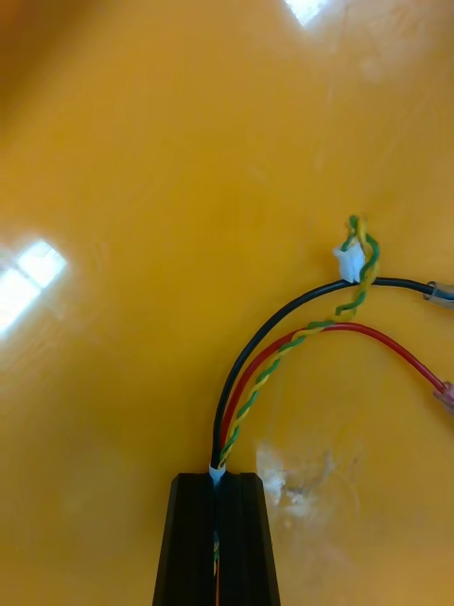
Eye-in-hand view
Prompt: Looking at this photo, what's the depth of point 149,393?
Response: Roughly 9.6 centimetres.

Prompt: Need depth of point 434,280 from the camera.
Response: Roughly 8.9 centimetres.

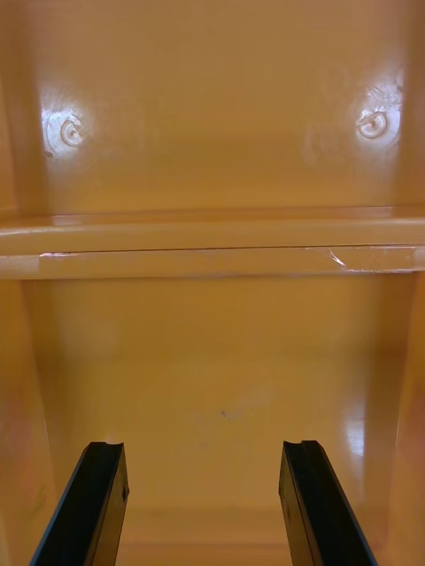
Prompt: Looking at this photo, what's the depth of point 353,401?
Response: Roughly 28.8 centimetres.

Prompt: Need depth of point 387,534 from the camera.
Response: Roughly 31.6 centimetres.

